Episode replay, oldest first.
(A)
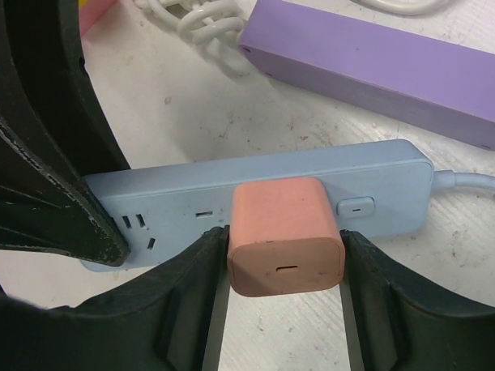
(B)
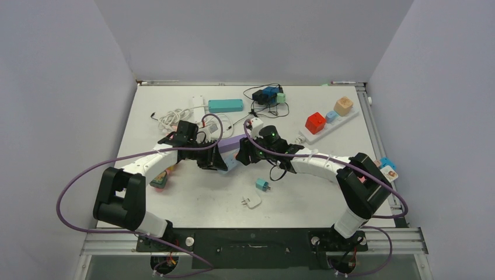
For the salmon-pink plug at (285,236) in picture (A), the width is 0.038 metres.
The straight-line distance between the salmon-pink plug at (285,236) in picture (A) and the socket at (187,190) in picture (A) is 0.056 metres.
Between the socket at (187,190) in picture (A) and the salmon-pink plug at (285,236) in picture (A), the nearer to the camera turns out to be the salmon-pink plug.
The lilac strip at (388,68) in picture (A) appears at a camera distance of 0.176 metres.
